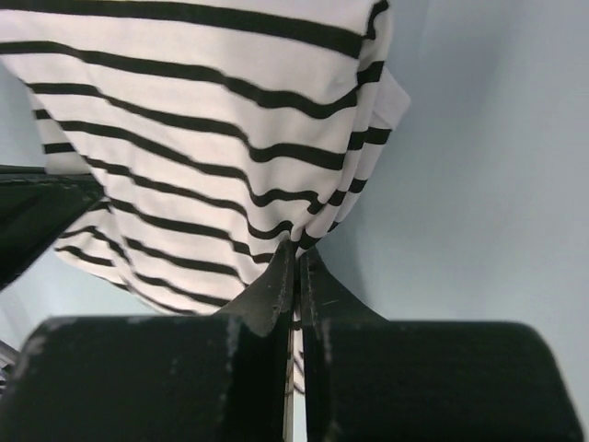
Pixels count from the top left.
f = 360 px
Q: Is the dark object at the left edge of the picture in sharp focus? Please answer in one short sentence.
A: No, the dark object at the left edge appears blurred.
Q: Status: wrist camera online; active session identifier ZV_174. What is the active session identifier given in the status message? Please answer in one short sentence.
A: The active session identifier is ZV_174.
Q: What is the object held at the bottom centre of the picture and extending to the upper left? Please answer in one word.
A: Cloth
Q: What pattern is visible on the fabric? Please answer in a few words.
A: Black stripes on white
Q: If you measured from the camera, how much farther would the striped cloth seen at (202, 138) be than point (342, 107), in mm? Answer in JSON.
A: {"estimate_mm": 37}
